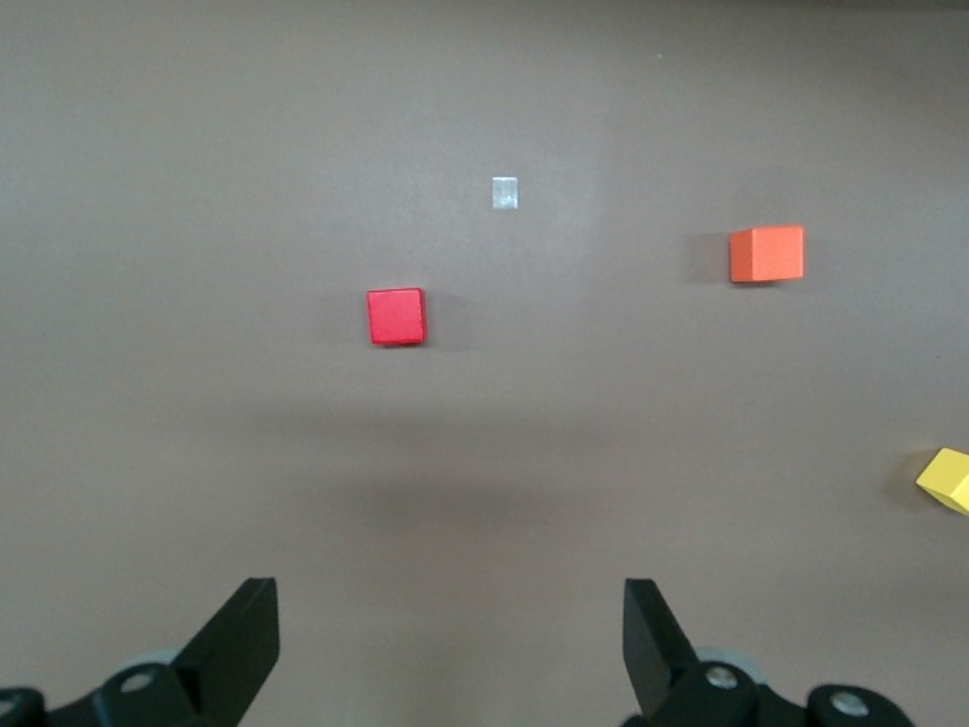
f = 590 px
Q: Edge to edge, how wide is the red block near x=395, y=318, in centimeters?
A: 5.2 cm
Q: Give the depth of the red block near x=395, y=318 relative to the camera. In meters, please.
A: 0.531 m
